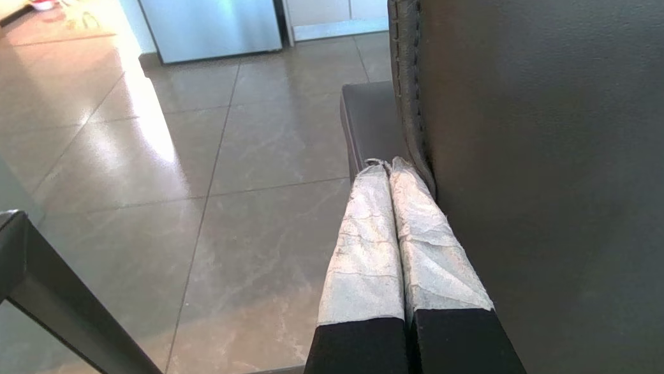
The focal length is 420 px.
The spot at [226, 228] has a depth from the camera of 1.13 m.
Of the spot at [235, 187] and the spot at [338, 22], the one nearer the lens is the spot at [235, 187].
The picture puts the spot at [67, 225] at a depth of 1.19 m.
